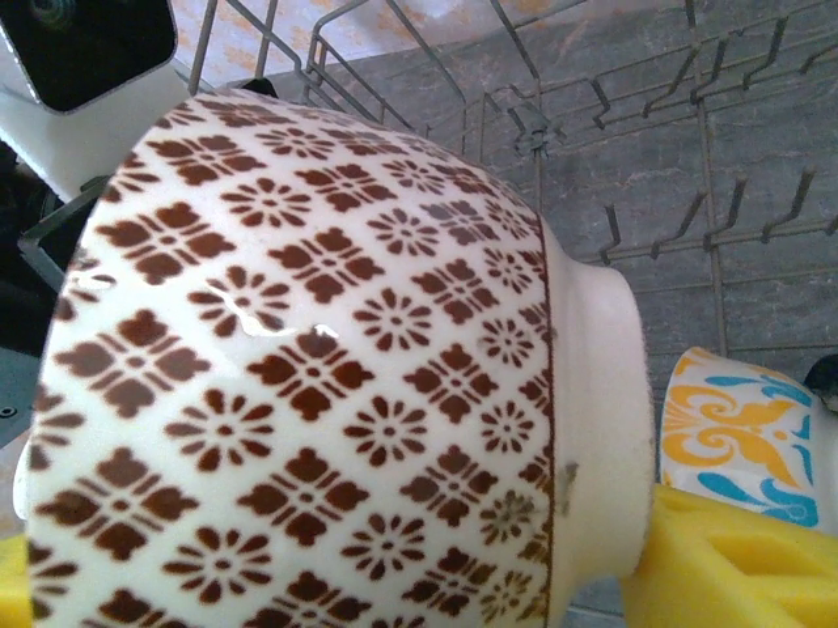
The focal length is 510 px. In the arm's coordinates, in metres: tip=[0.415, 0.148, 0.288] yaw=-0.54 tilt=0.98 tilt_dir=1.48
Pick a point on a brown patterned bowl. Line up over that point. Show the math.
Brown patterned bowl: pixel (342, 398)
Spot straight below the gripper: (426, 502)
Offset right in the picture ≈ 0.018 m, after correcting for the viewing angle (in raw pixels, the point is left of the landing spot)
Offset up in the picture ≈ 0.009 m
Picture right, in the arm's axes = (cos(yaw), sin(yaw)) = (cos(-0.54), sin(-0.54)) = (0.858, -0.514)
Picture up, in the arm's axes = (-sin(yaw), cos(yaw)) = (0.514, 0.858)
Move = offset right × picture right + offset up × picture up = 0.018 × (0.858, -0.514) + 0.009 × (0.514, 0.858) = (0.020, -0.002) m
New position = tip + move = (0.415, 0.148) + (0.020, -0.002) = (0.435, 0.146) m
Distance to move = √(0.020² + (-0.002)²) = 0.02010 m
Lined up already (within 0.02 m)? 0.02010 ≥ 0.02, so no
